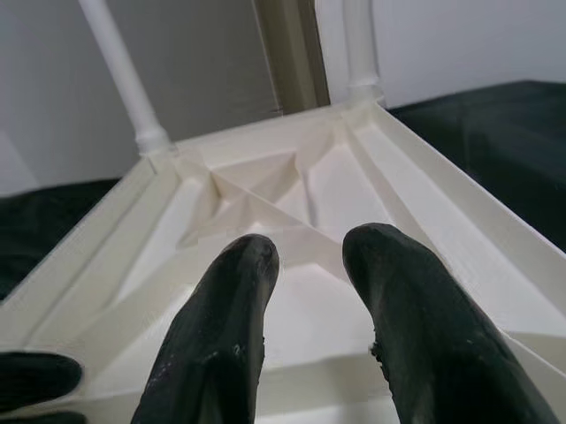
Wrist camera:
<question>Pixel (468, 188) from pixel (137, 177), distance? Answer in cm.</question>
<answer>Around 36.8 centimetres</answer>
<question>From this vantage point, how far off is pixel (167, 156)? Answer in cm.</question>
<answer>Around 48.1 centimetres</answer>
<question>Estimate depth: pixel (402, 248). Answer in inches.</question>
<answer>Around 3.1 inches</answer>
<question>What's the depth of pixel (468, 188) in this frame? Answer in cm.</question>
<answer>Around 21.8 centimetres</answer>
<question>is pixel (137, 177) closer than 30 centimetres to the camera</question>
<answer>No</answer>
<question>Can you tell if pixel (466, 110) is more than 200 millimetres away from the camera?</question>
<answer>Yes</answer>
